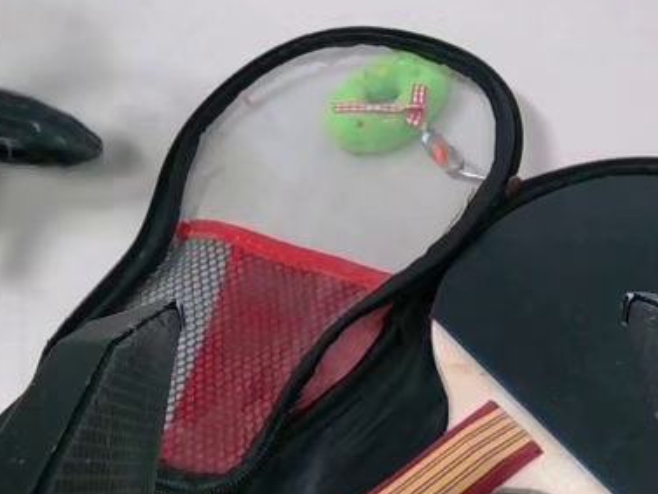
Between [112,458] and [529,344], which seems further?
[529,344]

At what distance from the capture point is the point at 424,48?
40.1 cm

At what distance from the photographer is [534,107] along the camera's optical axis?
0.367 metres

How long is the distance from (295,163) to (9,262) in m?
0.150

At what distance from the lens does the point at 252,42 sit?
0.426m

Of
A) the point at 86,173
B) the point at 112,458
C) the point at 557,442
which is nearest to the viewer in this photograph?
the point at 112,458

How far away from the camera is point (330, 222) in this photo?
0.332 m

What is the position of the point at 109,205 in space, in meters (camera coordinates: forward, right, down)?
(0.352, -0.112, -0.021)

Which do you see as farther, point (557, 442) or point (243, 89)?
point (243, 89)

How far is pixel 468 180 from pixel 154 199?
157mm

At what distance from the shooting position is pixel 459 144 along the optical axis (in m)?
0.356

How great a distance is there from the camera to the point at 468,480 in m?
0.236

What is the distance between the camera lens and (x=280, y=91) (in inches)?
15.54

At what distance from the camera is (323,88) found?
1.290 ft

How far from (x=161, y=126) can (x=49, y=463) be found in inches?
13.41

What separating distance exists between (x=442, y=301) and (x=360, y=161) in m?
0.101

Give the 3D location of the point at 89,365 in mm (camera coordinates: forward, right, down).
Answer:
(76, -26, 13)

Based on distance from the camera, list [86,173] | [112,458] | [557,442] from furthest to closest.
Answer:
[86,173], [557,442], [112,458]

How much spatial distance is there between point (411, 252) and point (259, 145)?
107mm

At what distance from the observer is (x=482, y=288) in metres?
0.290

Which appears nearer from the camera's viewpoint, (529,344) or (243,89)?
(529,344)

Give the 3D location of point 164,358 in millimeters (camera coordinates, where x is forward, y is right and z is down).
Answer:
(98, -23, 16)

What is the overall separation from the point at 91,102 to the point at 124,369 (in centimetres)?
35.5
